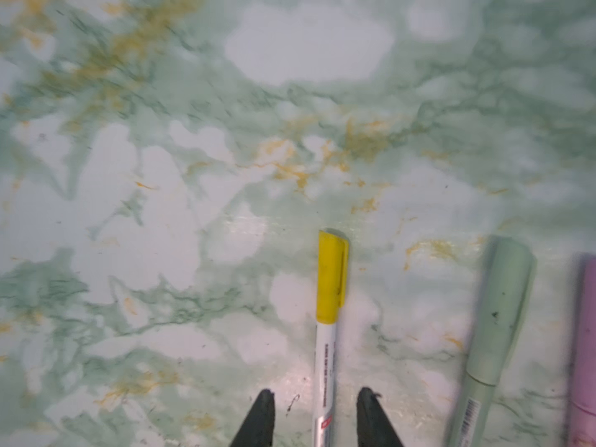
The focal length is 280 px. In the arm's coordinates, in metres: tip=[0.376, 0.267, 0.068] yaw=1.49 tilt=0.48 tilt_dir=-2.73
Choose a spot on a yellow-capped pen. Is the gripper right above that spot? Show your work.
Yellow-capped pen: pixel (327, 347)
Going straight down, the gripper lands at: (330, 347)
Gap right in the picture ≈ -0.002 m
Gap up in the picture ≈ 0.000 m
Picture right, in the arm's axes = (cos(yaw), sin(yaw)) = (cos(1.49), sin(1.49)) = (0.081, 0.997)
Picture up, in the arm's axes = (-sin(yaw), cos(yaw)) = (-0.997, 0.081)
Move = gap right × picture right + gap up × picture up = -0.002 × (0.081, 0.997) + 0.000 × (-0.997, 0.081) = (0.000, -0.002) m
Goal = tip + move = (0.376, 0.267) + (0.000, -0.002) = (0.376, 0.265) m
Length of the move = √(0.000² + (-0.002)²) = 0.002 m
Lined up (within 0.02 m)? 0.002 < 0.02, so yes
